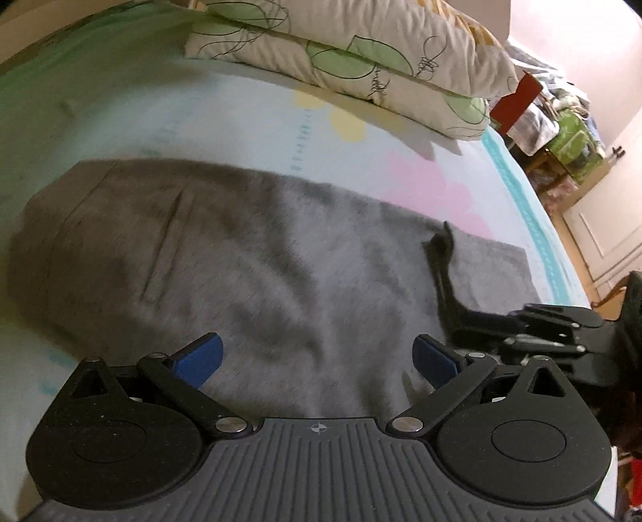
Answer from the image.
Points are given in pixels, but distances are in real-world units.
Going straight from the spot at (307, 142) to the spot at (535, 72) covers 2031 mm.
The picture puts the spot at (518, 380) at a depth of 69 mm.
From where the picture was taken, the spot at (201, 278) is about 207 mm away.
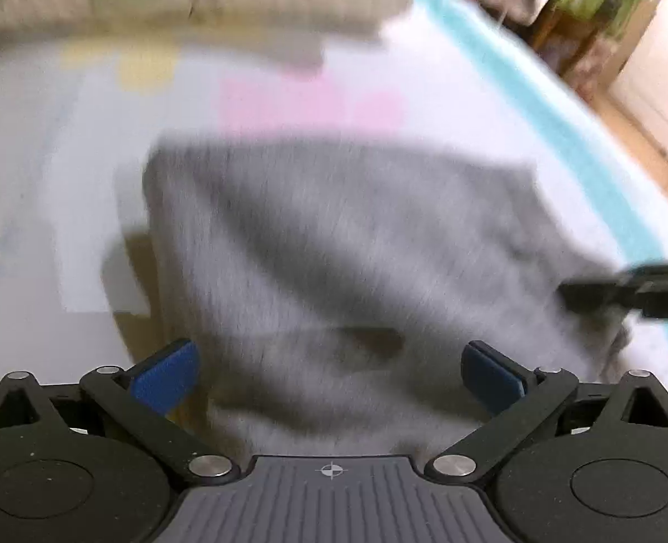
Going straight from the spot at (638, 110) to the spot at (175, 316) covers 2866 mm.
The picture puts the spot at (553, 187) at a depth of 395 mm.
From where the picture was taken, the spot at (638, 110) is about 1948 mm away.
